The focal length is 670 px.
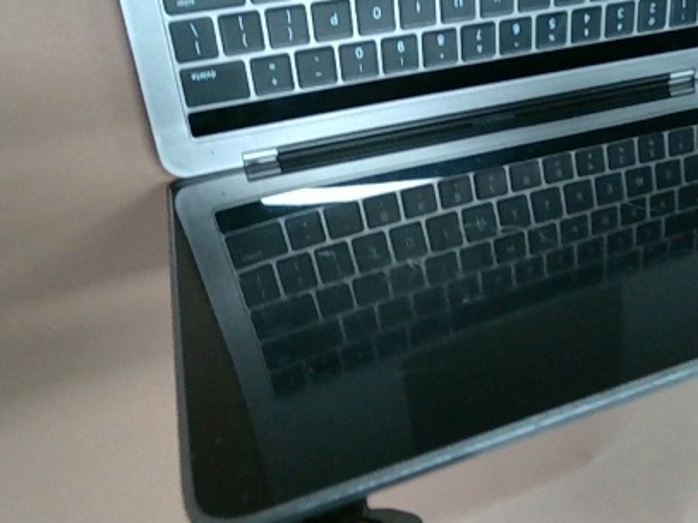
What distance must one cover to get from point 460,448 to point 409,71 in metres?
0.206

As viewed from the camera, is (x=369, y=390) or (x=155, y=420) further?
(x=155, y=420)

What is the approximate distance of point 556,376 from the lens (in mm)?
136

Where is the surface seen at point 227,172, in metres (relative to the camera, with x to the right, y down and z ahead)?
(-0.052, -0.039, 0.288)

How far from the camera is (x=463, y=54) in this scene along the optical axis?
0.966 feet

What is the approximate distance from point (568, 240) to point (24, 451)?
27.5cm

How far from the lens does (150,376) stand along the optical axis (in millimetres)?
328

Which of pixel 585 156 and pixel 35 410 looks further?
pixel 35 410

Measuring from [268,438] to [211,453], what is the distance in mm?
11

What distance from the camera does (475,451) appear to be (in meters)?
0.123

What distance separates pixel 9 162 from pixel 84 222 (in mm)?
37

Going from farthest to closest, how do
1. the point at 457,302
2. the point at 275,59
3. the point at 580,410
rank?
1. the point at 275,59
2. the point at 457,302
3. the point at 580,410

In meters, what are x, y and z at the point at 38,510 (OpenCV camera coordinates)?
(-0.155, 0.124, 0.343)

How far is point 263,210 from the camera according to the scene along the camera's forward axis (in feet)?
0.799

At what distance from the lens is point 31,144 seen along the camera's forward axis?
0.267m

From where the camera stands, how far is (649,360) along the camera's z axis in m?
0.136

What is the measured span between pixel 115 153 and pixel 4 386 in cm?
12.1

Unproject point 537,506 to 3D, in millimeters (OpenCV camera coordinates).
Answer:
(130, 169, 459)

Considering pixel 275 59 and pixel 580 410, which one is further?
pixel 275 59

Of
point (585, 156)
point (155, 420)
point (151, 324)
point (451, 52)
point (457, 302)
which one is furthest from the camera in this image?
point (155, 420)

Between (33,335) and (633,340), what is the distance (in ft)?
0.844

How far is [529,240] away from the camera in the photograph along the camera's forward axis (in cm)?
19.2

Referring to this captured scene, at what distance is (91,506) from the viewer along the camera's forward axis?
35.1 cm
